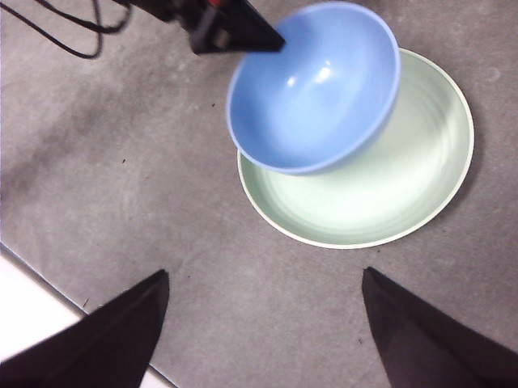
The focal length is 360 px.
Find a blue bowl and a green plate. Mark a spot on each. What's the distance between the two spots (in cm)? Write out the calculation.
Blue bowl: pixel (314, 87), depth ~ 32.8 cm
Green plate: pixel (405, 194), depth ~ 30.5 cm
Offset across the image ~ 12.0 cm
Depth offset = 32.8 - 30.5 = 2.3 cm
Total distance = sqrt(offset across the image**2 + depth offset**2) = sqrt(12.0**2 + 2.3**2) = 12.2 cm
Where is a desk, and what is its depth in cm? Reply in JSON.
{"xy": [121, 162], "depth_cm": 41.8}
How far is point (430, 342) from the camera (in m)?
0.080
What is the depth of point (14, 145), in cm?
48.7
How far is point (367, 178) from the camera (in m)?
0.321
